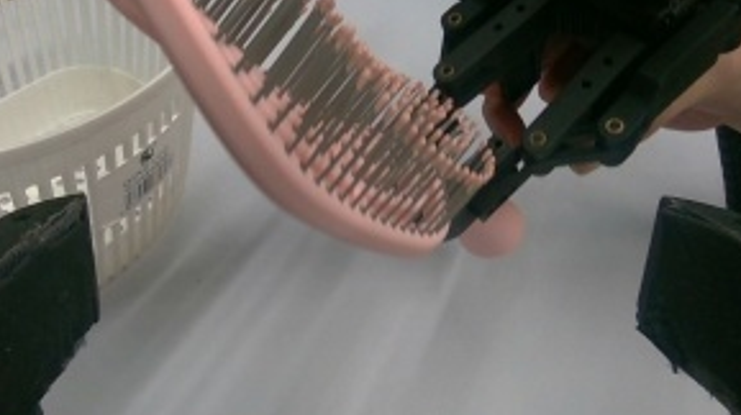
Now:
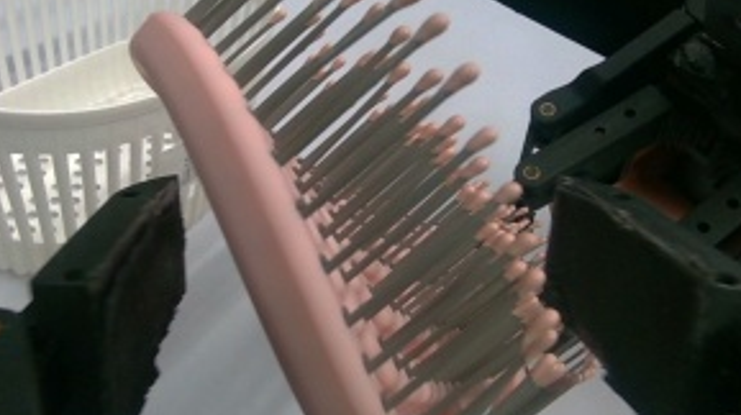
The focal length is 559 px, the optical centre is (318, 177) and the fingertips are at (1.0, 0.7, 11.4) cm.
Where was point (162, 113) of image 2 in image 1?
[90, 142]
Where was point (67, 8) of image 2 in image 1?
out of view
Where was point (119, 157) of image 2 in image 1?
[52, 191]
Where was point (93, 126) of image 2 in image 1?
[18, 164]
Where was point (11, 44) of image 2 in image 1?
out of view
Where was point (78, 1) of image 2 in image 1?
[0, 38]
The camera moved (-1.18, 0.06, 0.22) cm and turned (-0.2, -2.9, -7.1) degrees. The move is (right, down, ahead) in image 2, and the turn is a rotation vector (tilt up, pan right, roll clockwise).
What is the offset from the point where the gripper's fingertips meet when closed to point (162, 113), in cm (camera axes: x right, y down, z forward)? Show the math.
In image 1: (90, 142)
Lens distortion: small
Corrected for the turn = (90, 142) rotated by (0.2, 2.9, 7.1) degrees = (128, 115)
Parallax in x = 128 - 162 = -34 px
Pixels from centre = 128 - 318 = -190 px
Depth = (focal length * move right - pixels from centre * move ahead) / parallax = (559 * (-1.18) - (-190) * 0.22) / (-34) = (-659.62 - (-41.8)) / (-34) = -617.82 / (-34) = 18.2 cm
Right of the camera = (x - centre x) * depth / focal length = (162 - 318) * 18.2 / 559 = -5.1 cm
Down from the camera = (y - centre y) * depth / focal length = (113 - 177) * 18.2 / 559 = -2.1 cm
Offset = (right, down, depth) - fingertips = (-5.1, -2.1, 18.2) - (1.0, 0.7, 11.4) = (-6.1, -2.8, 6.8) cm
Would the fingertips close on that exact spot? no
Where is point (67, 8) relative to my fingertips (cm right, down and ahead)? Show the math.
In image 1: out of view, so can't triangulate
Depth by eye ≈ 26.0 cm
Right of the camera = (x - centre x) * depth / focal length = (67 - 318) * 26.0 / 559 = -11.7 cm
Down from the camera = (y - centre y) * depth / focal length = (8 - 177) * 26.0 / 559 = -7.9 cm
Offset = (right, down, depth) - fingertips = (-11.7, -7.9, 26.0) - (1.0, 0.7, 11.4) = (-12.7, -8.6, 14.6) cm
Would the fingertips close on that exact spot? no
